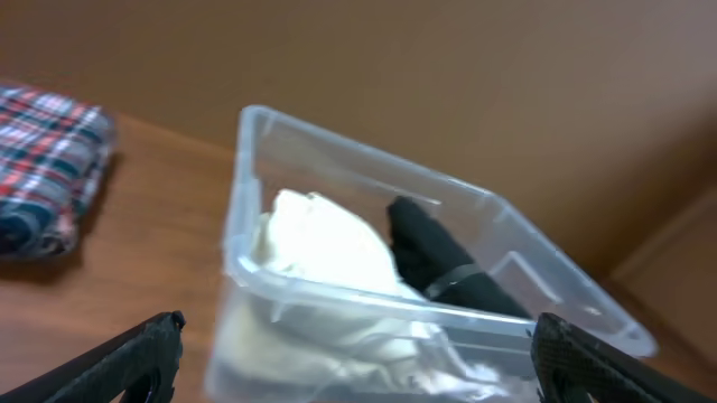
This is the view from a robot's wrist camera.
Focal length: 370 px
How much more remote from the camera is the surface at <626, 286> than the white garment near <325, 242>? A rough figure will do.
about 60 centimetres
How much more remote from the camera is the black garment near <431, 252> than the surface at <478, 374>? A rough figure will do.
about 10 centimetres
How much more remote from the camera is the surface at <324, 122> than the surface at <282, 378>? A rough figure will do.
about 36 centimetres
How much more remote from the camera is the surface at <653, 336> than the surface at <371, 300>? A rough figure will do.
about 52 centimetres
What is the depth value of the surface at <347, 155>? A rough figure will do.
about 44 centimetres
